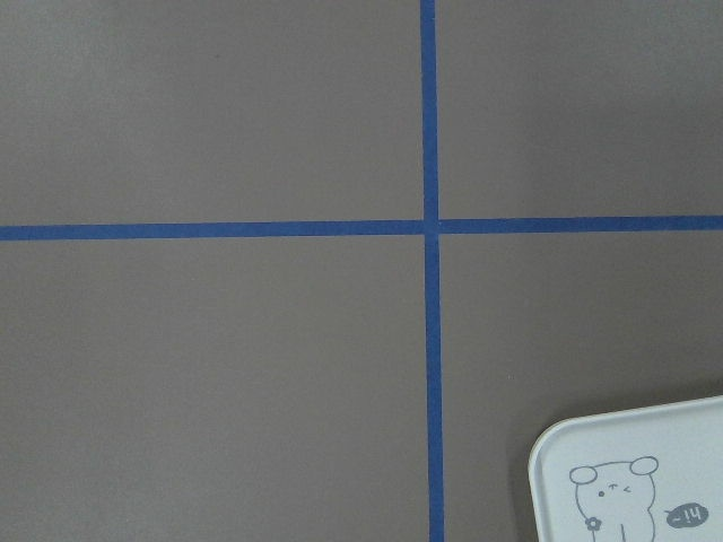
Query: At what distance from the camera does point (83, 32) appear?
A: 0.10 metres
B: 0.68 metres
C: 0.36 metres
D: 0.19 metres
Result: C
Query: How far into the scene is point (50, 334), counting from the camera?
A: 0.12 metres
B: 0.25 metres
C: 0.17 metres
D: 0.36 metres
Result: D
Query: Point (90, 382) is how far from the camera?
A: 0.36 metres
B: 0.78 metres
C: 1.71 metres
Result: A
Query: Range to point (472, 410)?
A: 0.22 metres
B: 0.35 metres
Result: B
